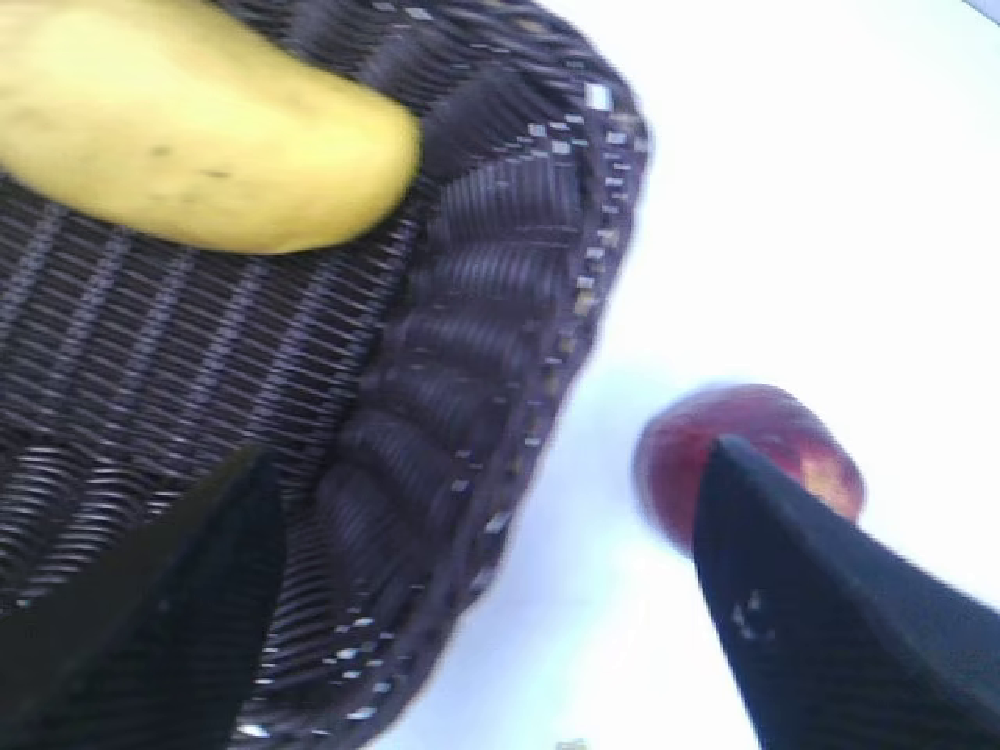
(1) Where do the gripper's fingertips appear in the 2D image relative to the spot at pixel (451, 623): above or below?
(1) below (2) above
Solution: 2
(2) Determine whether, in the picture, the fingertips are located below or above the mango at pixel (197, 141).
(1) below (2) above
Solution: 1
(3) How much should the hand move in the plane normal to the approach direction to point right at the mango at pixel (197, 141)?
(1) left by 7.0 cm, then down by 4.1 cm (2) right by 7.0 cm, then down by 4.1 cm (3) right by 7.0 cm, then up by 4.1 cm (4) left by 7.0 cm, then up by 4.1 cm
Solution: 4
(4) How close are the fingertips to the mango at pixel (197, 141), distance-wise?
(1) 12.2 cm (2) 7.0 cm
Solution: 1
